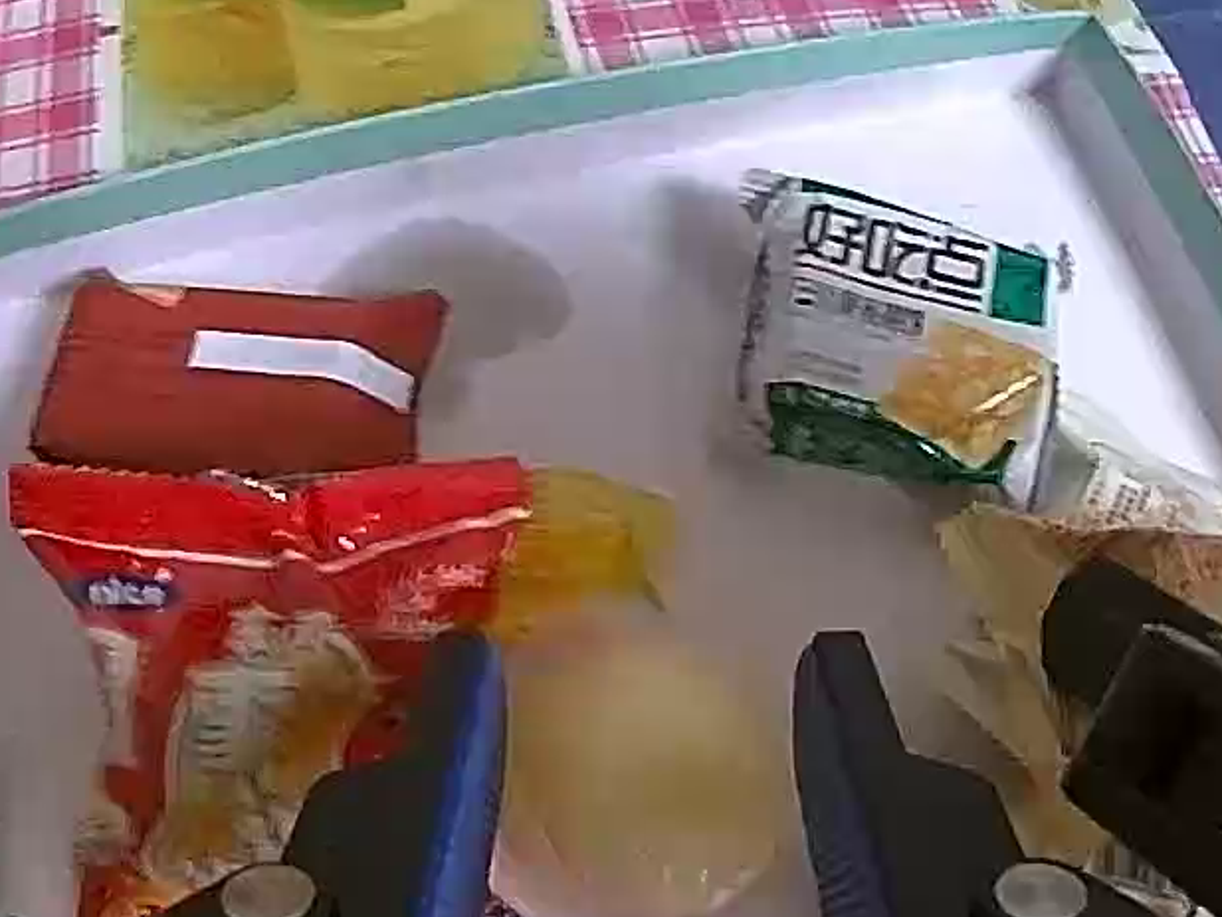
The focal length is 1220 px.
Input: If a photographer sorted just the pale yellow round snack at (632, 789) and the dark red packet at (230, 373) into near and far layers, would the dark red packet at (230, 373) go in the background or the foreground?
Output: the background
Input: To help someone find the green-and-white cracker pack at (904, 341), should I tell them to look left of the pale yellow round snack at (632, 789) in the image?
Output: no
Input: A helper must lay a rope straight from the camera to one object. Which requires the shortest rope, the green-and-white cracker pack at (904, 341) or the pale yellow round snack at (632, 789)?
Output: the pale yellow round snack
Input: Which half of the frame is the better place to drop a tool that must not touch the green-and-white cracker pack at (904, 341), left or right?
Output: left
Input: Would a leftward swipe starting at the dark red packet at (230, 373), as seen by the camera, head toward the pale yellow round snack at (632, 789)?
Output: no
